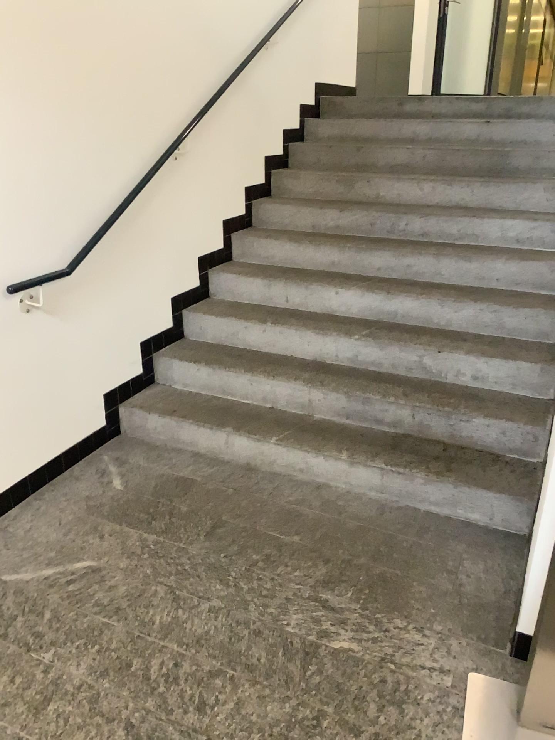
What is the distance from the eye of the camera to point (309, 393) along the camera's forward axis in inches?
115

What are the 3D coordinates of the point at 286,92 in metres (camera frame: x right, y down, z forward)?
(0.07, -1.90, 4.34)

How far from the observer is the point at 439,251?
11.3 ft

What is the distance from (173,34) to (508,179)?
2.09 metres

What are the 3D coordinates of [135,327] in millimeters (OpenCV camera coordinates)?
(-707, -177, 3105)

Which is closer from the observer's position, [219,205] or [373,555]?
[373,555]

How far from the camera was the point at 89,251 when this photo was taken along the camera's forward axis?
8.71 ft

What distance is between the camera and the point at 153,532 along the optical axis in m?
2.35

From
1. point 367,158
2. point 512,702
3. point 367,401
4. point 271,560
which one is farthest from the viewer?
point 367,158

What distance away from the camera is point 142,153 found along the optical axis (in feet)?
9.49

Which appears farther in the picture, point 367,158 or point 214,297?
point 367,158

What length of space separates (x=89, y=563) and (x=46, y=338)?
92 cm

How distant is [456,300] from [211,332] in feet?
4.24

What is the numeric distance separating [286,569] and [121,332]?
1.44 meters

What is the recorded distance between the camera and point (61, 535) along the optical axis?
232cm

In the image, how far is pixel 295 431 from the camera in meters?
2.79

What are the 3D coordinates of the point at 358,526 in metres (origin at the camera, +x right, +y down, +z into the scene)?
(0.32, 0.63, 2.38)

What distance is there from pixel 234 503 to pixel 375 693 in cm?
100

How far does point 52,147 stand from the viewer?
2375mm

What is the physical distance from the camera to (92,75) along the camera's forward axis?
2518 mm

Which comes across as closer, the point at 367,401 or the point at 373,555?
the point at 373,555

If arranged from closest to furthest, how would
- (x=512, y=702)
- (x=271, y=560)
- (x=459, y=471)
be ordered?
(x=512, y=702), (x=271, y=560), (x=459, y=471)

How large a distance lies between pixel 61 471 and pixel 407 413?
1.55 metres
